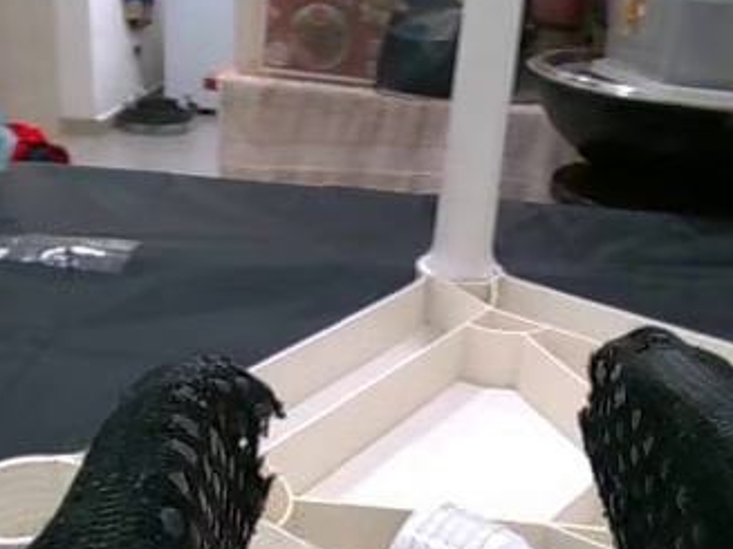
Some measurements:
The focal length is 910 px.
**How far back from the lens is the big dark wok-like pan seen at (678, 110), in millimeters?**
approximately 847 millimeters

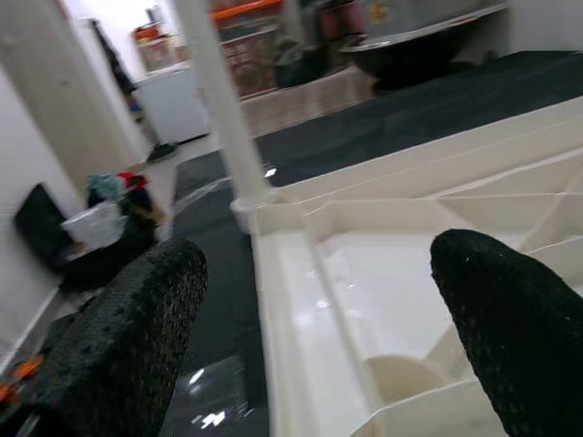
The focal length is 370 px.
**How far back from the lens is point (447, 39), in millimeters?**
approximately 862 millimeters

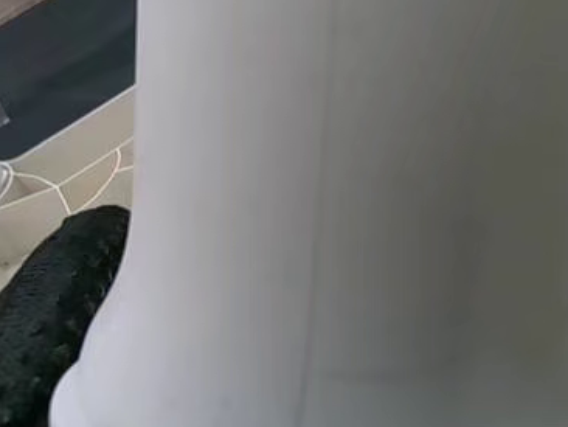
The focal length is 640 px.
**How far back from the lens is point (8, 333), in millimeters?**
approximately 64 millimeters

